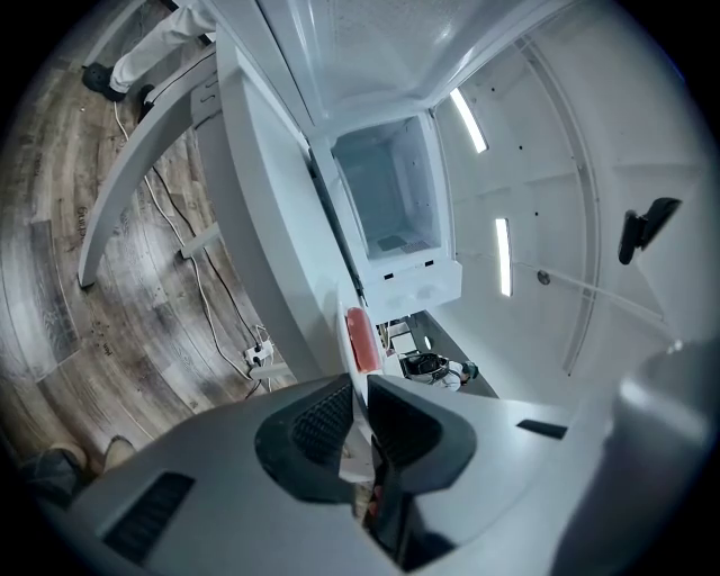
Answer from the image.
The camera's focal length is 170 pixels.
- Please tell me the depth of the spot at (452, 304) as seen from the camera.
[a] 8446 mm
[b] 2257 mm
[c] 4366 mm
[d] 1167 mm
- [c]
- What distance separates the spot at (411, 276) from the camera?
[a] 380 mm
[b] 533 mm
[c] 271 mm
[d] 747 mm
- [a]
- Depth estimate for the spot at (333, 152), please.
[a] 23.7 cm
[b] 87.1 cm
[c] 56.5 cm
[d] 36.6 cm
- [d]
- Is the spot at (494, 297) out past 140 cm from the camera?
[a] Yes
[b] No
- [a]
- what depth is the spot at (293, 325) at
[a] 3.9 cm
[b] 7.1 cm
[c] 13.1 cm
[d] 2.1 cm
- [c]
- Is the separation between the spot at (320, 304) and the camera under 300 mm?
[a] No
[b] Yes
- [b]
